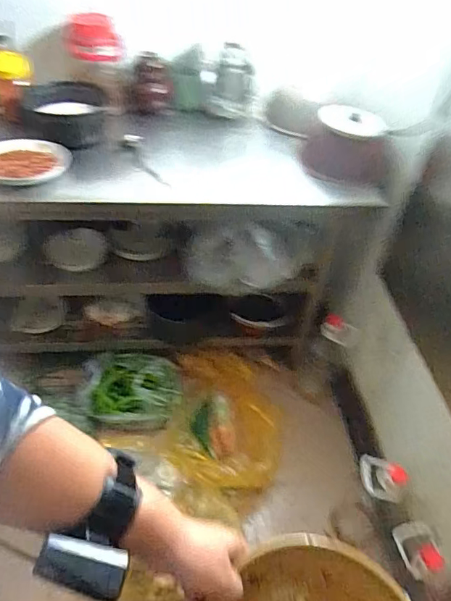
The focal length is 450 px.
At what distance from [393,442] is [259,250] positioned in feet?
2.607

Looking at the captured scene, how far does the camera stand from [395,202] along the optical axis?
133.8 centimetres

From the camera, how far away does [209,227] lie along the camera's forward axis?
4.279 ft

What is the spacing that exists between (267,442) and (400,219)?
2.693ft

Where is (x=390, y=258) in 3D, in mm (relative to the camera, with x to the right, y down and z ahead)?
(525, -135, 1447)

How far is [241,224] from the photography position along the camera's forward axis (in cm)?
124.0

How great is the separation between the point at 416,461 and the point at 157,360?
889 mm

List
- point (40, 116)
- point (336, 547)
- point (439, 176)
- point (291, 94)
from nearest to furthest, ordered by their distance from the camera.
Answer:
1. point (336, 547)
2. point (40, 116)
3. point (439, 176)
4. point (291, 94)

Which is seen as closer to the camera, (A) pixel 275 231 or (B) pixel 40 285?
(A) pixel 275 231

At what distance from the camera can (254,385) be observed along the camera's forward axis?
5.694 feet

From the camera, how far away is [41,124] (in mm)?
1136

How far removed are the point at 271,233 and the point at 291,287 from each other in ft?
1.026

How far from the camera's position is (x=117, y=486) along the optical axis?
1.277 ft

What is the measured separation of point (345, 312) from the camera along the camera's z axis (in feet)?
4.997

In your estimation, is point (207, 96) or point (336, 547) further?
point (207, 96)

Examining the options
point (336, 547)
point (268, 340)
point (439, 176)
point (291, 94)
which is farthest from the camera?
point (268, 340)

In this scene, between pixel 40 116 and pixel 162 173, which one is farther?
pixel 162 173

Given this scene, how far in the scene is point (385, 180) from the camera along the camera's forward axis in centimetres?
126.0

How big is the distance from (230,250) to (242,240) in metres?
0.057

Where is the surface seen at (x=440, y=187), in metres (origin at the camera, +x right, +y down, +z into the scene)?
(0.591, -0.312, 1.248)

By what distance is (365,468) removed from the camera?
1.173m

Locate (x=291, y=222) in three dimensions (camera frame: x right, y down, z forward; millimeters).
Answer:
(177, -208, 1212)

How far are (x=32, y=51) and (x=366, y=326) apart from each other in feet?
4.333
